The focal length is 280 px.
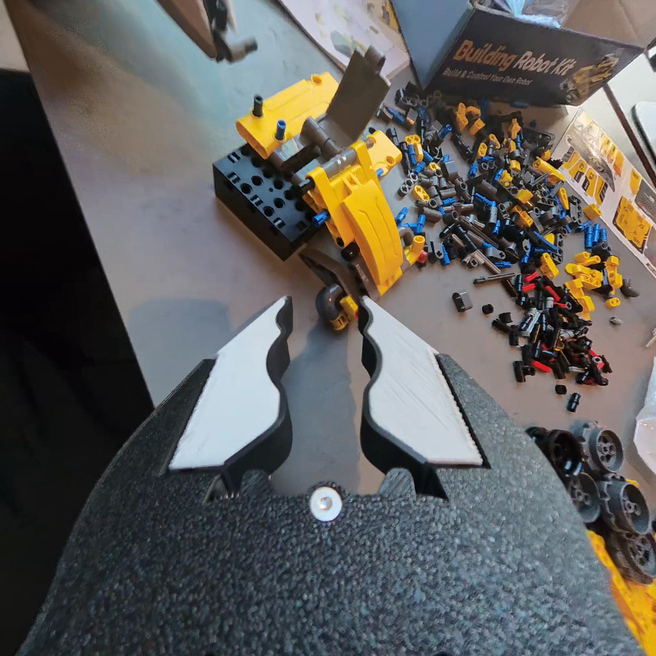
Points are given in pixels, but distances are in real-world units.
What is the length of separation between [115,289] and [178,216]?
52 mm

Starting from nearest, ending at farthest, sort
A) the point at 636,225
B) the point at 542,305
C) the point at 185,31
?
1. the point at 185,31
2. the point at 542,305
3. the point at 636,225

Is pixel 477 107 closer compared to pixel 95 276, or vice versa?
pixel 477 107

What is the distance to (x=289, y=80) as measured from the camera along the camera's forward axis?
19.8 cm

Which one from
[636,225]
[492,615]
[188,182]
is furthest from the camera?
[636,225]

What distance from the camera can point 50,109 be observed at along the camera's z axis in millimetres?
144

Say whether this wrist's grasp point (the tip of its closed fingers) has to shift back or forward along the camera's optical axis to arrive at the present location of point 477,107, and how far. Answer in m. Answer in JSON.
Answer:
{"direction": "forward", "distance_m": 0.095}

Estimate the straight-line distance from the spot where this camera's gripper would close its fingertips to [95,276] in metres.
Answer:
0.33

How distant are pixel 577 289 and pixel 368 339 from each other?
0.844ft

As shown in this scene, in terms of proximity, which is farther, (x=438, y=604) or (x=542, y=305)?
(x=542, y=305)

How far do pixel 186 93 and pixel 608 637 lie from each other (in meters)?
0.26

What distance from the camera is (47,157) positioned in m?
0.26

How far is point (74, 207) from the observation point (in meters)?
0.28

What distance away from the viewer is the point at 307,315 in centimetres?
16.7

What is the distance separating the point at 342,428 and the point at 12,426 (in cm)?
22.3

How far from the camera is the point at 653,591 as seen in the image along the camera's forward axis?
19.5 cm

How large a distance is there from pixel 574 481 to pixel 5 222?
1.648 feet

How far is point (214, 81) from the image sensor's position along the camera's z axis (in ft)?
0.59

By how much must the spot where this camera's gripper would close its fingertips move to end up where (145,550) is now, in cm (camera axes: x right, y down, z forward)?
(-3.0, 5.1, -10.7)

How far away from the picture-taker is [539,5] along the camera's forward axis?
0.27 metres

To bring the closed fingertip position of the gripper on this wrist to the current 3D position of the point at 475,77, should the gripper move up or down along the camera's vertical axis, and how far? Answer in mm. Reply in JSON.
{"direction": "up", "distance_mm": 201}

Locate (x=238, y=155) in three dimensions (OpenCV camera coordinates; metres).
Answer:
(-0.047, -0.092, 0.147)

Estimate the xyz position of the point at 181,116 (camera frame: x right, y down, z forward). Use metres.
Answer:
(-0.089, -0.128, 0.167)

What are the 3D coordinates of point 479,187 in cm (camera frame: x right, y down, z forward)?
(12.8, -11.9, 23.3)

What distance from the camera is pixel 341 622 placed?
39 mm

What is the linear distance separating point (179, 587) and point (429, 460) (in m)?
0.05

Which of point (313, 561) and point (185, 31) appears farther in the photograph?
point (185, 31)
